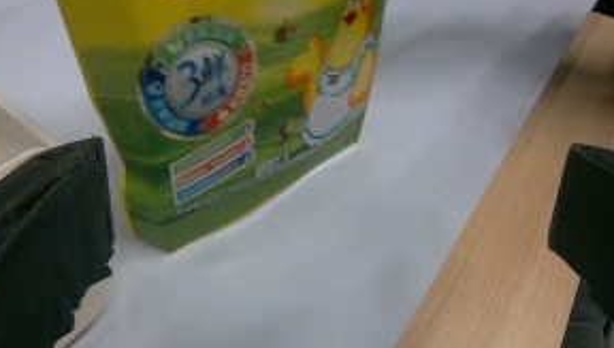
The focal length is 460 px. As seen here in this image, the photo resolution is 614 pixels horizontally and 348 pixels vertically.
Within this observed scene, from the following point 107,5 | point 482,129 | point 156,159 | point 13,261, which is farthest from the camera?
point 482,129

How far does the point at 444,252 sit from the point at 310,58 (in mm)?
107

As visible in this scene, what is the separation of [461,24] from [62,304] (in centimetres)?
36.8

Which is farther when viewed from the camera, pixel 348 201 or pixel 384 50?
pixel 384 50

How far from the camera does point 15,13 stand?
31.5cm

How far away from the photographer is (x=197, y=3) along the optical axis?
13.5 centimetres

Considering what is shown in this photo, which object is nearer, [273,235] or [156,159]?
[156,159]

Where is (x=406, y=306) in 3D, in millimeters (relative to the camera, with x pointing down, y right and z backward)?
(54, 40, -194)

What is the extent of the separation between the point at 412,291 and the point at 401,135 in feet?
0.325

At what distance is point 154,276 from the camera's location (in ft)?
0.616

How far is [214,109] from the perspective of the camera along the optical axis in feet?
0.541

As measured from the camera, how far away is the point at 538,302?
0.743 feet

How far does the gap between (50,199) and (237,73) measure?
4.09 inches

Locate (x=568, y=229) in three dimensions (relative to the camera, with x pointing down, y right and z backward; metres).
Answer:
(0.010, 0.045, -0.083)

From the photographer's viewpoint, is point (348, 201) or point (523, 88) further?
point (523, 88)

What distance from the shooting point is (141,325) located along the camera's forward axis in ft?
0.568

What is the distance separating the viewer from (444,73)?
12.55 inches

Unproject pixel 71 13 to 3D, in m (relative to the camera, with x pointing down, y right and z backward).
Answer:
(-0.044, -0.065, -0.122)

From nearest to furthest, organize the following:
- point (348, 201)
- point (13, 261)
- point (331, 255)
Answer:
point (13, 261), point (331, 255), point (348, 201)

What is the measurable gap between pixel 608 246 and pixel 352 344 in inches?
4.75

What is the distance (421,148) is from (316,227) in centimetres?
8.5

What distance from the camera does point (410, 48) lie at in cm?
33.6

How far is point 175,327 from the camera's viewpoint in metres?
0.175
